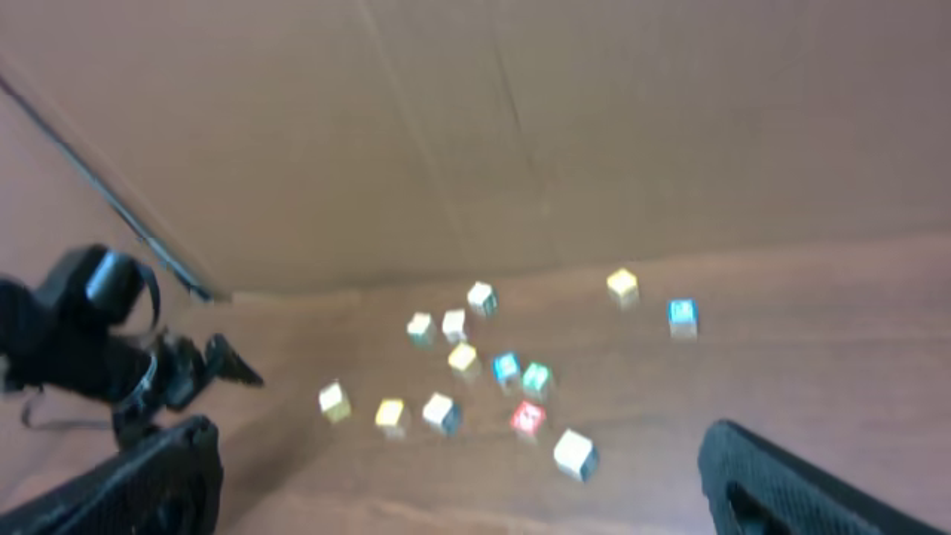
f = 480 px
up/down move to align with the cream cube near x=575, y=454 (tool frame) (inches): down by 12.0
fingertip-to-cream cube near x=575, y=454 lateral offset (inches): right by 4.1
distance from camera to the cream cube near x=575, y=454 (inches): 19.2
